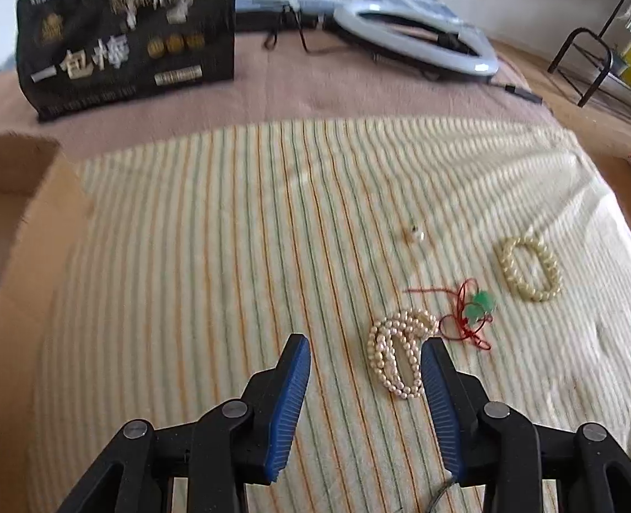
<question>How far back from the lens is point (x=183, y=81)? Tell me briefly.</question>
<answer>From the viewpoint of this photo, point (x=183, y=81) is 286 mm away.</answer>
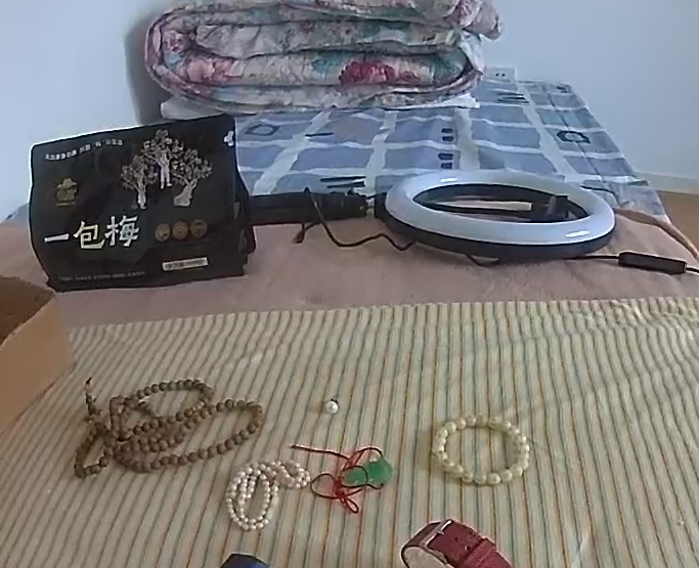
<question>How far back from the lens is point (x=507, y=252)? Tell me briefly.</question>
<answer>From the viewpoint of this photo, point (x=507, y=252) is 588 mm away.</answer>
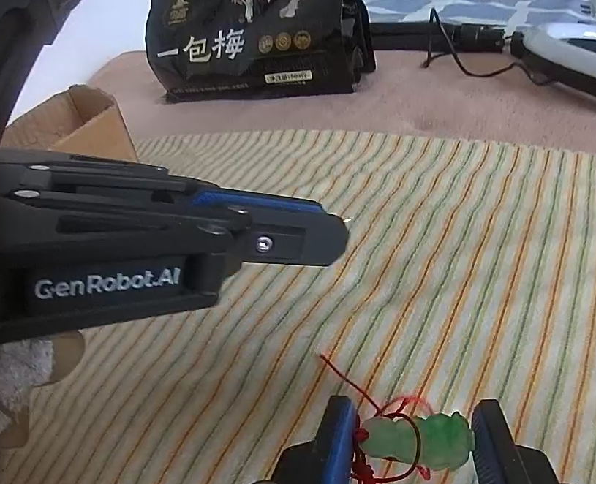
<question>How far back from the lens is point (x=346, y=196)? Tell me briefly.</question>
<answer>From the viewpoint of this photo, point (x=346, y=196) is 251 mm away.</answer>
